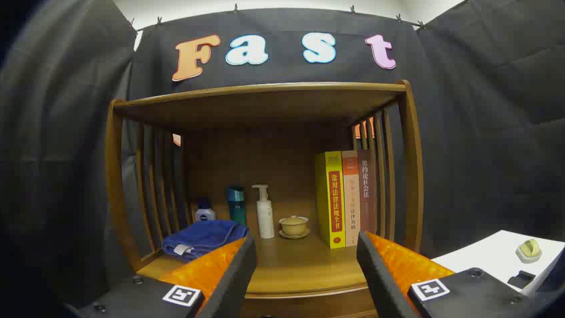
range the closed drawer at (305,308) to the small cup at (293,226):
29.5 centimeters.
depth reading for the folded blue towel at (204,238):
46.6 centimeters.
the pump bottle at (264,213)/point (275,256) farther from lens:
The pump bottle at (264,213).
range to the closed drawer at (305,308):
30.5 centimeters.
range the pump bottle at (264,213) to point (464,44):
152.5 centimeters.
depth of the small cup at (293,226):
58.5 centimeters.
est. distance the wooden cabinet at (413,170) to the counter at (305,268):
31.9 centimeters.
